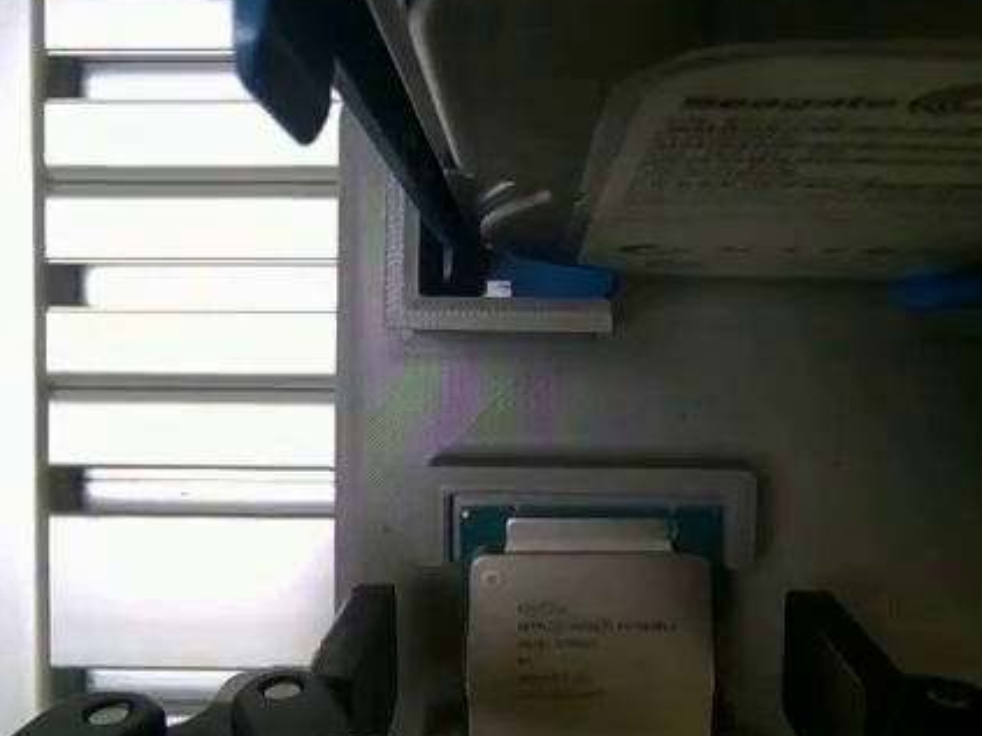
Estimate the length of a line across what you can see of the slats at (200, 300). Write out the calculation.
Real size ≈ 5.7 cm
Edges: (49, 300), (333, 300)
Size in the image = 333 - 49 = 284 px
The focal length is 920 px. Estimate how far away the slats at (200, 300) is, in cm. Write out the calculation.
Distance = focal length · real size / size in the image = 920 · 5.7 / 284 = 18.5 cm
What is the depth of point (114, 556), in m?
0.180
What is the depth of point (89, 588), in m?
0.180
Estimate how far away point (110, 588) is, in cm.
18.0
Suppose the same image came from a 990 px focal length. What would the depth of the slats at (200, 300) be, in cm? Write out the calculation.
Distance = focal length · real size / size in the image = 990 · 5.7 / 284 = 19.9 cm
